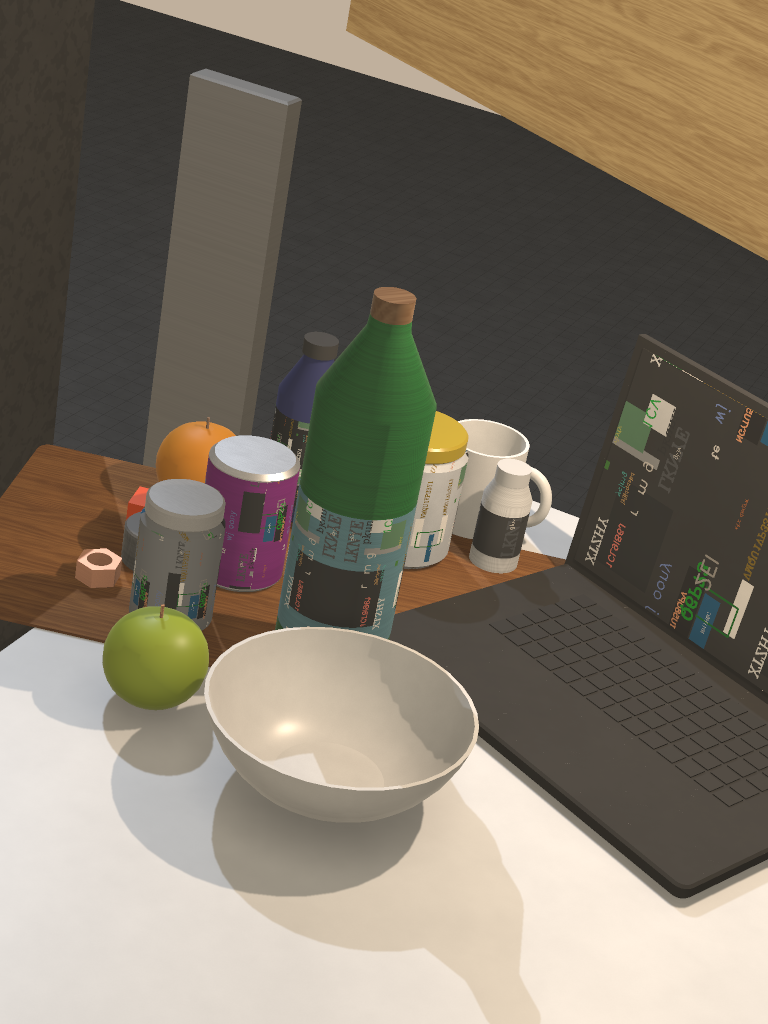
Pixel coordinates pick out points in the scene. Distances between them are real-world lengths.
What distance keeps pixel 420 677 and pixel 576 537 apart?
1.014 feet

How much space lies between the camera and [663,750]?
136.9 cm

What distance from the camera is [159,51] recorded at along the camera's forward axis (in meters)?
6.077

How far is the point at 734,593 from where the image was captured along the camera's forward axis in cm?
146.4

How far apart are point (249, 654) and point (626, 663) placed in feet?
1.094

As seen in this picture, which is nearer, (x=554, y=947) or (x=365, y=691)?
(x=554, y=947)

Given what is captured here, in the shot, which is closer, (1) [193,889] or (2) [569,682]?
(1) [193,889]

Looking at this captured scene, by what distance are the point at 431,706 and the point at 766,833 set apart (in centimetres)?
25.5

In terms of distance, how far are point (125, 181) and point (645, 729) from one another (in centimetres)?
378.8

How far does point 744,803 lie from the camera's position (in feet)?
4.358

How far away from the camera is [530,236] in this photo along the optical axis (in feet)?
16.683

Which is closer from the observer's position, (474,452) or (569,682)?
(569,682)

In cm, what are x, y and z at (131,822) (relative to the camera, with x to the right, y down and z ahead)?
(-16.8, 20.7, 121.5)

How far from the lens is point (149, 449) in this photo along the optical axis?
126.61 inches

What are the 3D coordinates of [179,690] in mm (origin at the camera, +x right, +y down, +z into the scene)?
(-146, 127, 1300)

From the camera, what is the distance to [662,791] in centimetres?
132.4

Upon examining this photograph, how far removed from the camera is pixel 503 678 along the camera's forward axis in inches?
55.89
